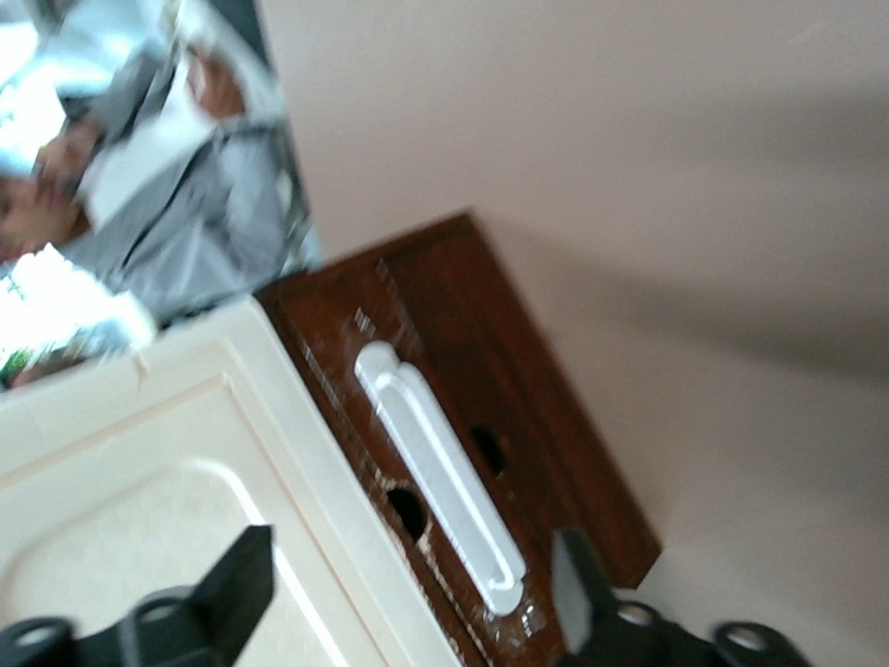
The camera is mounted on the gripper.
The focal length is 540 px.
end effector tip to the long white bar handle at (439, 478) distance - 206 mm
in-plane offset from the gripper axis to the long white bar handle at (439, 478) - right by 7 mm; down by 74 mm
